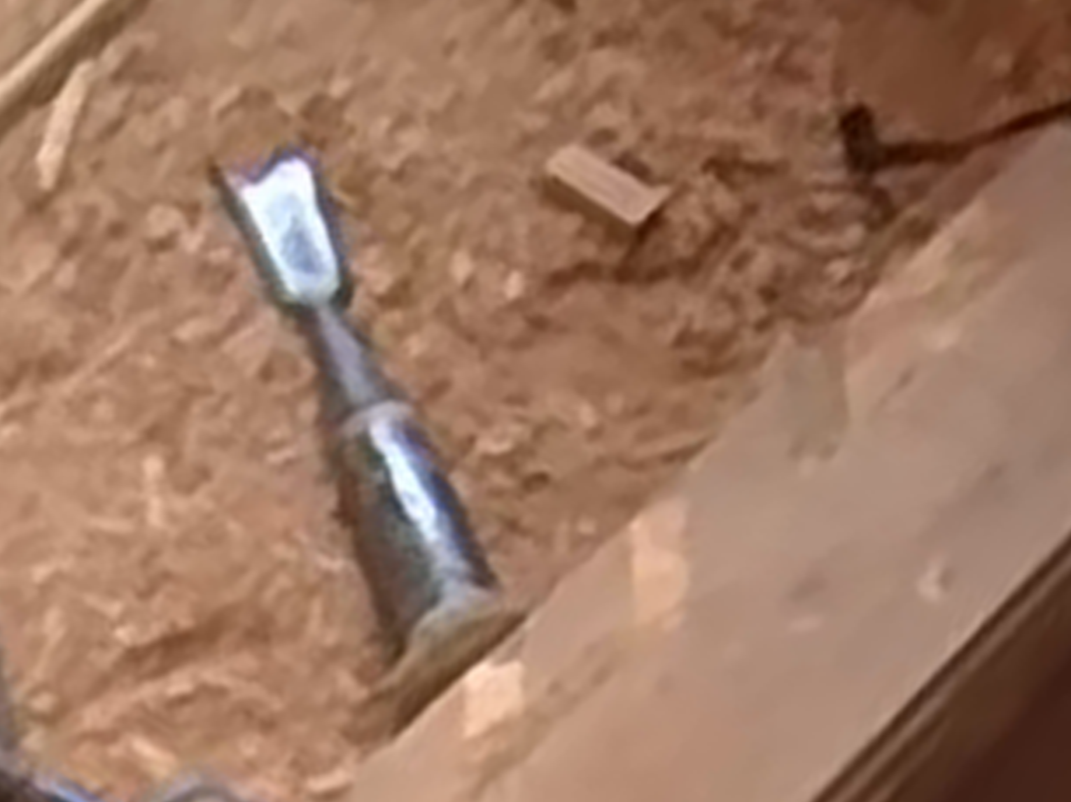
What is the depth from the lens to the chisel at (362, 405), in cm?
87.7
